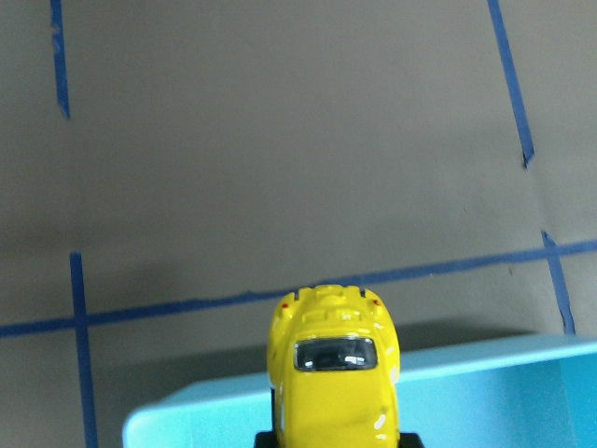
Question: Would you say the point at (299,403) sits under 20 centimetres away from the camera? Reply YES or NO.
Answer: YES

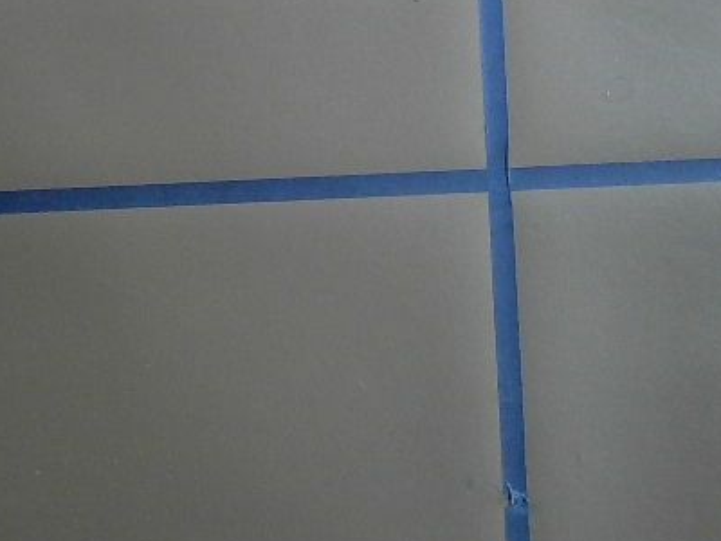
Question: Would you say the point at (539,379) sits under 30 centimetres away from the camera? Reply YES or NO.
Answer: NO

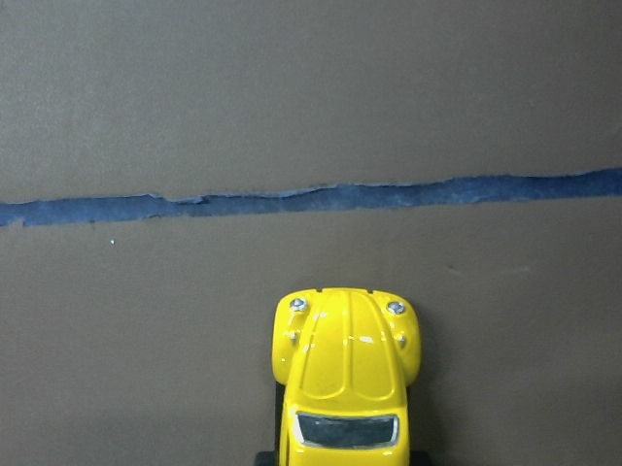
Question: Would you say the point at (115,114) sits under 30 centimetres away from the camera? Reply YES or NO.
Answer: YES

